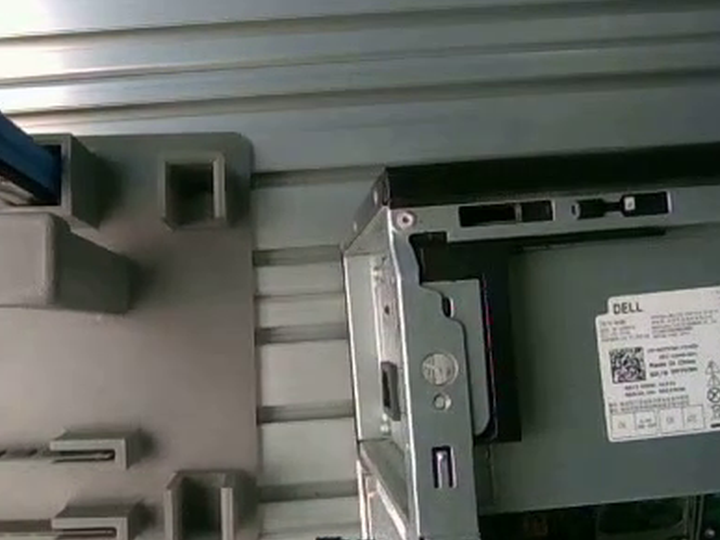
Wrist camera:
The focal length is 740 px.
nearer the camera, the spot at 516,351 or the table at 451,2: the spot at 516,351
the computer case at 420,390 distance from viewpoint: 8.0 inches
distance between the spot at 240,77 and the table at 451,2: 4.6 inches
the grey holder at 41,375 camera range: 13.9 inches
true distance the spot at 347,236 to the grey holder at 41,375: 6.7 inches
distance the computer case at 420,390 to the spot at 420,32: 9.6 inches
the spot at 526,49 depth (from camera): 15.5 inches
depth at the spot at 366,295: 14.4 inches
